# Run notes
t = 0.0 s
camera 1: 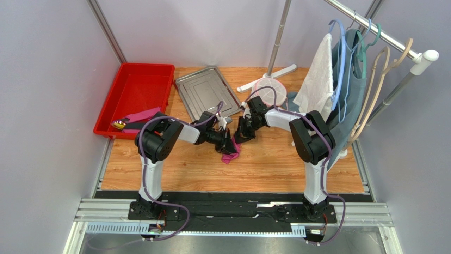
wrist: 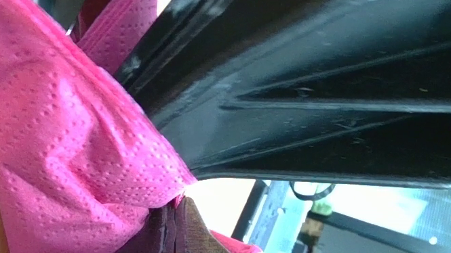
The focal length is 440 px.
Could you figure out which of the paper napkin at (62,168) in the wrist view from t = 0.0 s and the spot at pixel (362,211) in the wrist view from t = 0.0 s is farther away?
the spot at pixel (362,211) in the wrist view from t = 0.0 s
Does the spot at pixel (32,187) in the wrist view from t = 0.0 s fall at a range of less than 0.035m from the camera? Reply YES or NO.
NO
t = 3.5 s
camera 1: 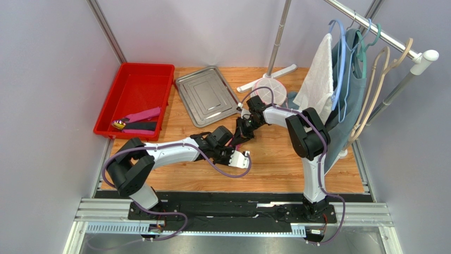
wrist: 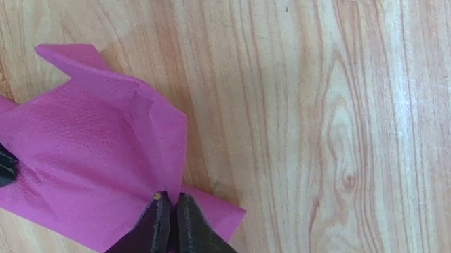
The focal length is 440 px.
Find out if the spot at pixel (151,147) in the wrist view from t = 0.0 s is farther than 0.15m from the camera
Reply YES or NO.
NO
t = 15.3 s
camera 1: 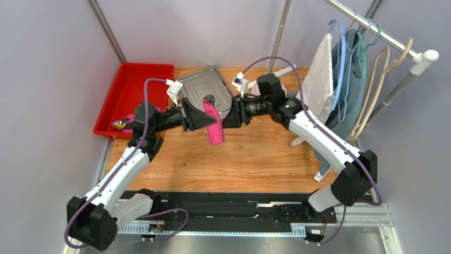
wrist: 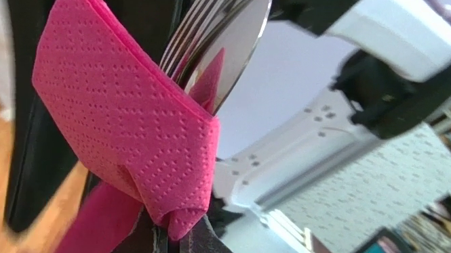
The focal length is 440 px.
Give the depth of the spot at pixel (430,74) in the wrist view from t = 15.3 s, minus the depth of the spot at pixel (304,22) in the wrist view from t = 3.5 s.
0.286m
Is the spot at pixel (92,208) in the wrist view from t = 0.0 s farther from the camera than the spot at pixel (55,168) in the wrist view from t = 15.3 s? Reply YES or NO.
NO
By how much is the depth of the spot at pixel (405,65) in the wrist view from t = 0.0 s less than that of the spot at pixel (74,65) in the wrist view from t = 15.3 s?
0.031m
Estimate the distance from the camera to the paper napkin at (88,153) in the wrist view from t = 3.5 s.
~0.162m
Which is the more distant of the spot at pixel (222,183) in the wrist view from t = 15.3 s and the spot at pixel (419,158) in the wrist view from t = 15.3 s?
the spot at pixel (419,158) in the wrist view from t = 15.3 s
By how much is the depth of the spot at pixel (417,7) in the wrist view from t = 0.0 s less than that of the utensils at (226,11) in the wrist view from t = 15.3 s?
0.047m
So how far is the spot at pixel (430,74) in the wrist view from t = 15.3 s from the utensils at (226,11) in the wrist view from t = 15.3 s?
~0.373m
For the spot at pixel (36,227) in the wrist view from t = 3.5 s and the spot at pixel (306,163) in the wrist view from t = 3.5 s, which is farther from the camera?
the spot at pixel (36,227) in the wrist view from t = 3.5 s
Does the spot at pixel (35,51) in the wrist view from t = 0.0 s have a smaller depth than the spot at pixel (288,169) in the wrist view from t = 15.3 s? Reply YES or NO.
YES
